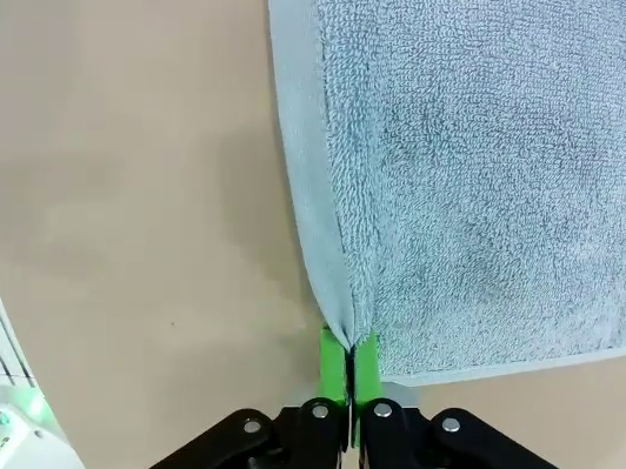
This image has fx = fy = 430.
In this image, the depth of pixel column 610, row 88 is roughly 12 cm.
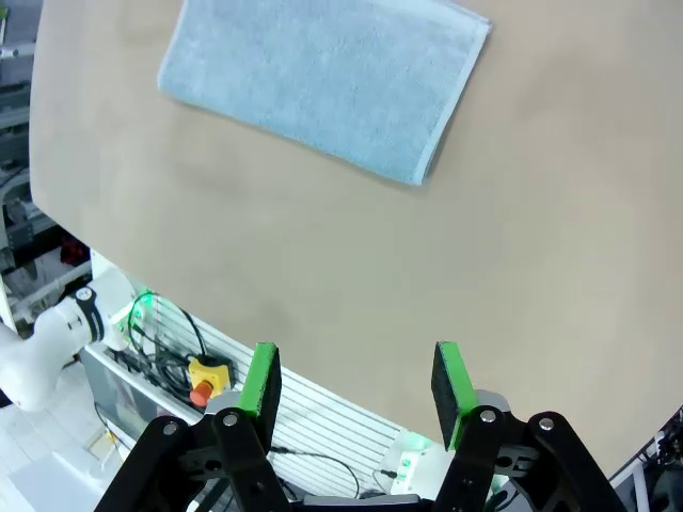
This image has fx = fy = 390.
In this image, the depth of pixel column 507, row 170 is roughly 32 cm.
